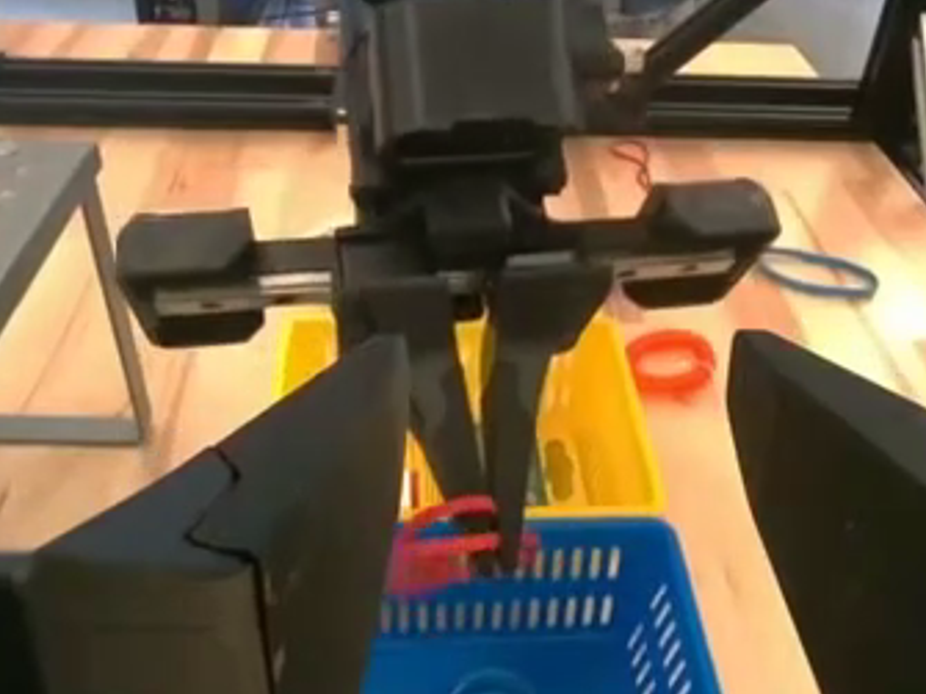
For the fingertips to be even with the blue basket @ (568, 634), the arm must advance 17.2 cm.
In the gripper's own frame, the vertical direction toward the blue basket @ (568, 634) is down.
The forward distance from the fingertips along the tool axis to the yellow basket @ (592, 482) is 23.1 cm.
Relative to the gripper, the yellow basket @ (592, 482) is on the right.
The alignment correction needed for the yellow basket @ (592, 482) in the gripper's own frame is 3.0 cm right and 18.8 cm down.
